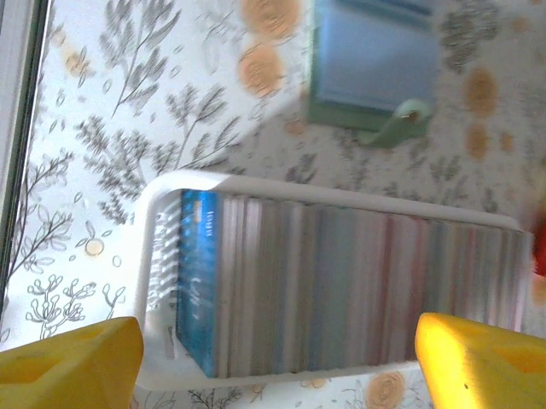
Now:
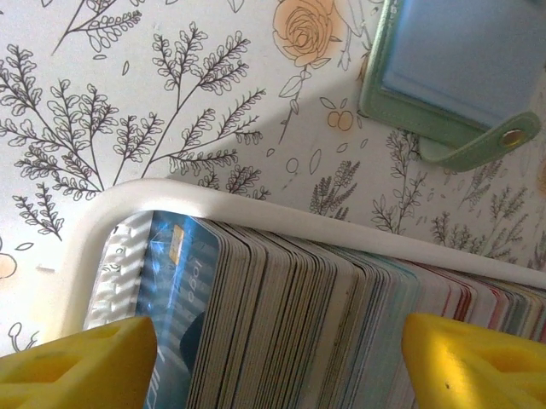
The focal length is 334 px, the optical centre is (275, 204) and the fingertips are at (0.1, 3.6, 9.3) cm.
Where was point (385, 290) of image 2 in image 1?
[327, 219]
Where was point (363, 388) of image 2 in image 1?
[327, 284]
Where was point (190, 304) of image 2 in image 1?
[209, 247]
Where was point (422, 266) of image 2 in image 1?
[361, 209]
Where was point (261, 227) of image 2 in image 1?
[245, 192]
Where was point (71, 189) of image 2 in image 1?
[130, 194]
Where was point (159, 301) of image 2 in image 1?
[190, 253]
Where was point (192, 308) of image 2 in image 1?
[210, 249]
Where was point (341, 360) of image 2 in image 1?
[307, 265]
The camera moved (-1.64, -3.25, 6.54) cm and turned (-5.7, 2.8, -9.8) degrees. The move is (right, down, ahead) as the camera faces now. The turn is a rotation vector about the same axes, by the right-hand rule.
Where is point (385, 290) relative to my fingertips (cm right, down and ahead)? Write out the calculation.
Match in image 1: (327, 219)
Lens distortion: small
Corrected for the turn = (327, 219) rotated by (5.7, -2.8, 9.8) degrees = (310, 193)
Disparity in y = 193 − 290 = -97 px
Pixels from centre = 193 − 204 = -11 px
Depth = (focal length × move down − pixels from centre × move ahead) ÷ disparity = (334 × (-3.25) − (-11) × 6.54) ÷ (-97) = (-1085.5 − (-71.94)) ÷ (-97) = -1013.56 ÷ (-97) = 10.4 cm
Right of the camera = (x − centre x) × depth ÷ focal length = (385 − 275) × 10.4 ÷ 334 = 3.4 cm
Down from the camera = (y − centre y) × depth ÷ focal length = (290 − 204) × 10.4 ÷ 334 = 2.7 cm
Offset = (right, down, depth) − fingertips = (3.4, 2.7, 10.4) − (0.1, 3.6, 9.3) = (3.3, -0.9, 1.1) cm
Would the fingertips close on that exact spot? maybe
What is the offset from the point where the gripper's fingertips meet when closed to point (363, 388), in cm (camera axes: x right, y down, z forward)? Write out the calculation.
Match in image 1: (327, 284)
Lens distortion: small
Corrected for the turn = (327, 284) rotated by (5.7, -2.8, 9.8) degrees = (298, 255)
Disparity in y = 255 − 388 = -133 px
Pixels from centre = 255 − 204 = 51 px
Depth = (focal length × move down − pixels from centre × move ahead) ÷ disparity = (334 × (-3.25) − 51 × 6.54) ÷ (-133) = (-1085.5 − 333.54) ÷ (-133) = -1419.04 ÷ (-133) = 10.7 cm
Right of the camera = (x − centre x) × depth ÷ focal length = (363 − 275) × 10.7 ÷ 334 = 2.8 cm
Down from the camera = (y − centre y) × depth ÷ focal length = (388 − 204) × 10.7 ÷ 334 = 5.9 cm
Offset = (right, down, depth) − fingertips = (2.8, 5.9, 10.7) − (0.1, 3.6, 9.3) = (2.7, 2.3, 1.4) cm
Would the fingertips close on that exact spot? no
